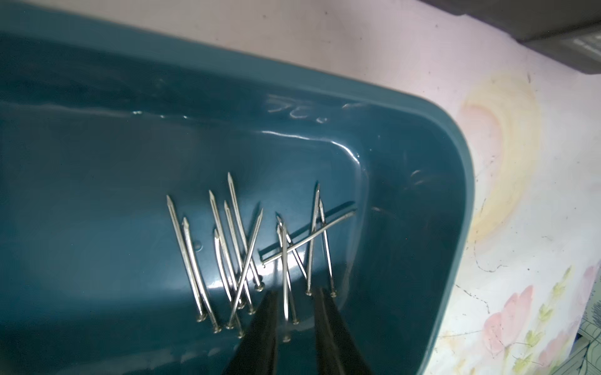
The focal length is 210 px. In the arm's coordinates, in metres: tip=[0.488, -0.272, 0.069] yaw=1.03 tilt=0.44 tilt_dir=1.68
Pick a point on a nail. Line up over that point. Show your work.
Nail: at (259, 285)
Where the gripper would land: (273, 253)
Error right in the picture: about -0.009 m
Error up in the picture: about -0.020 m
Picture right, in the arm's axes = (cos(yaw), sin(yaw)) = (cos(1.03), sin(1.03)) = (0.515, 0.857)
Picture up, in the arm's axes = (-sin(yaw), cos(yaw)) = (-0.857, 0.515)
Move = error right * picture right + error up * picture up = -0.009 * (0.515, 0.857) + (-0.020) * (-0.857, 0.515) = (0.013, -0.018) m
Goal = tip + move = (0.488, -0.272) + (0.013, -0.018) = (0.501, -0.290) m
Length of the move = sqrt(0.013^2 + (-0.018)^2) = 0.022 m
Lined up to begin with (within 0.02 m)? 0.022 >= 0.02, so no
